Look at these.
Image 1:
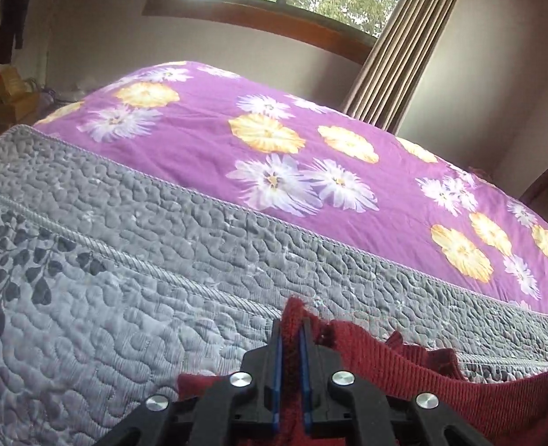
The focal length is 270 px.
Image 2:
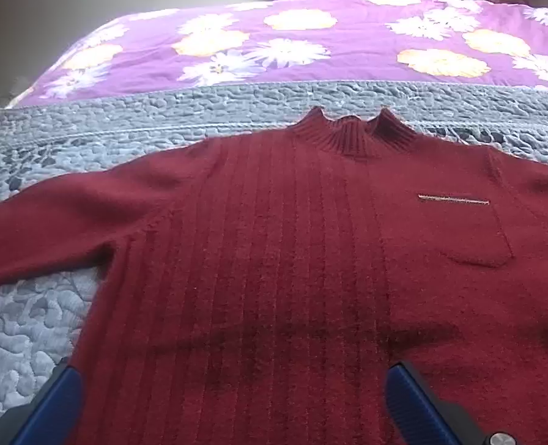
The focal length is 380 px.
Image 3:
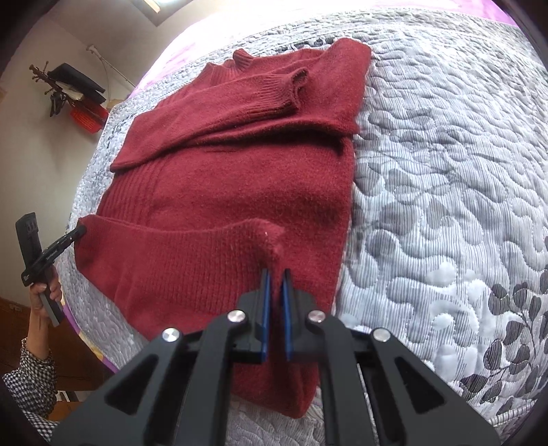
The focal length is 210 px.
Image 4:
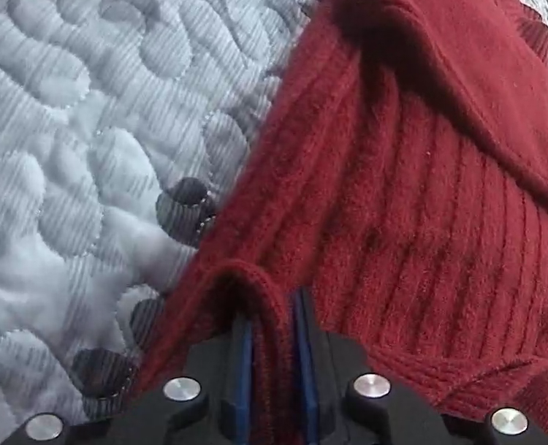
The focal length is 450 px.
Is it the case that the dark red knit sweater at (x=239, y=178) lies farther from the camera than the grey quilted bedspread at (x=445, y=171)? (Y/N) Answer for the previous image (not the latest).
Y

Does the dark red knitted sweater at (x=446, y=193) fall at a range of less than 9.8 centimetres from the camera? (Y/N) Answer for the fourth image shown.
N

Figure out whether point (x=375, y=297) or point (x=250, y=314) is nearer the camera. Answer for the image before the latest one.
Point (x=250, y=314) is closest.

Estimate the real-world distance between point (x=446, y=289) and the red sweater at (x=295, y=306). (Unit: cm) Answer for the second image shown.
Around 12.5 centimetres, point to point.

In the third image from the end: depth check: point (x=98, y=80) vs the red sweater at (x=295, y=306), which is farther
It's point (x=98, y=80).

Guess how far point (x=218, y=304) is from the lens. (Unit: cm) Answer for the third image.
Around 15.4 centimetres.

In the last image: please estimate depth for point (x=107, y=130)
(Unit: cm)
About 12.7 centimetres from the camera.

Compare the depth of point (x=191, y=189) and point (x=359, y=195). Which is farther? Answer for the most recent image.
Point (x=359, y=195) is more distant.

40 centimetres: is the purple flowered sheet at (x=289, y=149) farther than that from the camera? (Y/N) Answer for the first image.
Y

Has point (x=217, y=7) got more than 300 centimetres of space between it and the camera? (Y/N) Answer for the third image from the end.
N

